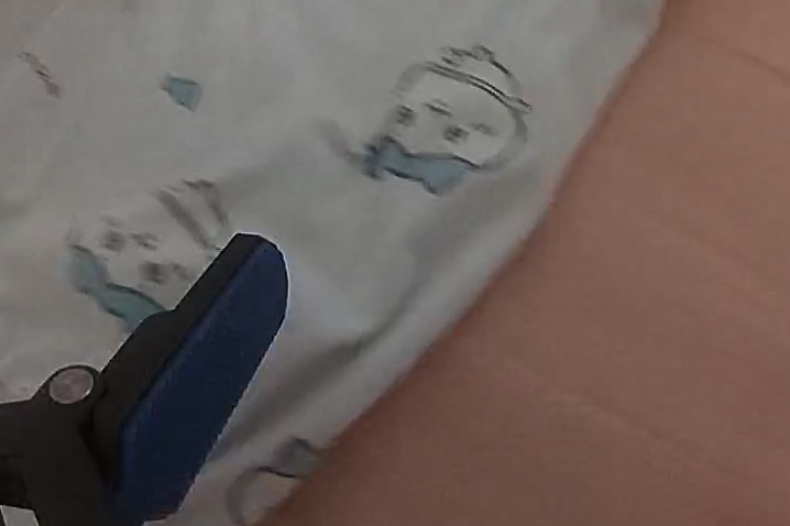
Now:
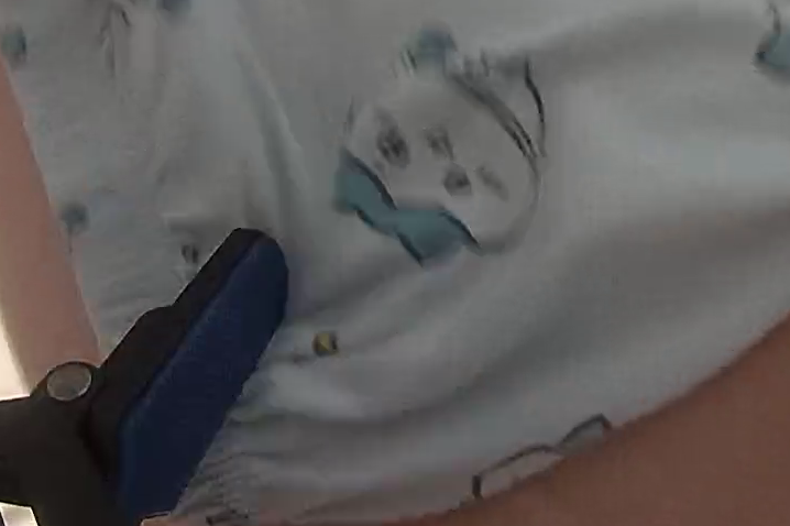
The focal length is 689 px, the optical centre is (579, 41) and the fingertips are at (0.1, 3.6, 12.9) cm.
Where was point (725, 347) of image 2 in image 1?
[391, 373]
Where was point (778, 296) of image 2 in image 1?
[425, 327]
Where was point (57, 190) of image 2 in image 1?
out of view
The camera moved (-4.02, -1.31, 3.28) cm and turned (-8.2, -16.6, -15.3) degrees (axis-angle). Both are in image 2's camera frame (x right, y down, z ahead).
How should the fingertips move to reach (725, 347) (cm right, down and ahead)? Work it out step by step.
Match in image 1: (391, 373)
Lens distortion: too large to triangulate
Depth by eye ≈ 11.2 cm
Right of the camera ≈ 2.6 cm
Down from the camera ≈ 5.4 cm
Offset = (right, down, depth) − fingertips = (2.6, 5.4, 11.2) − (0.1, 3.6, 12.9) = (2.5, 1.8, -1.7) cm
Would the fingertips close on that exact spot? maybe
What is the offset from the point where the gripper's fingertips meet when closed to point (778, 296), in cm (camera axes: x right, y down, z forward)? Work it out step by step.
Match in image 1: (425, 327)
Lens distortion: too large to triangulate
Depth by eye ≈ 11.6 cm
Right of the camera ≈ 3.6 cm
Down from the camera ≈ 4.7 cm
Offset = (right, down, depth) − fingertips = (3.6, 4.7, 11.6) − (0.1, 3.6, 12.9) = (3.5, 1.1, -1.3) cm
Would the fingertips close on that exact spot? maybe
